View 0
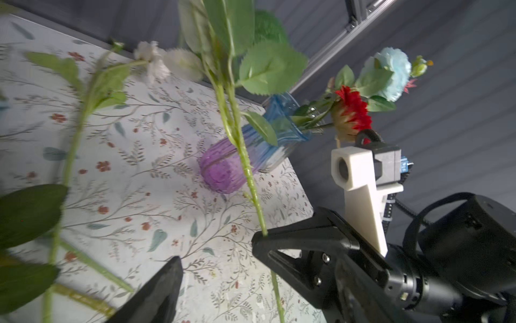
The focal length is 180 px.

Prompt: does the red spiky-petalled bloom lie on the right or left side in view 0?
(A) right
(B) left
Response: (A) right

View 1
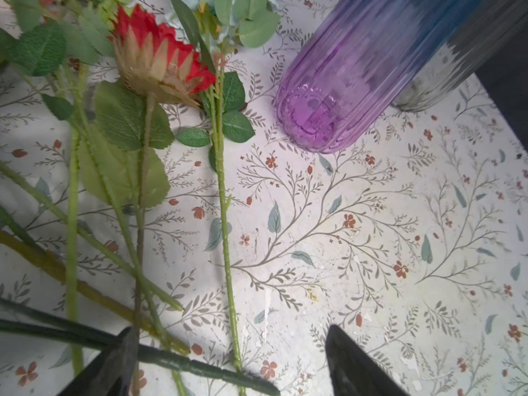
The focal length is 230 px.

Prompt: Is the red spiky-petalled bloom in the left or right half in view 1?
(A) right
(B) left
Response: (B) left

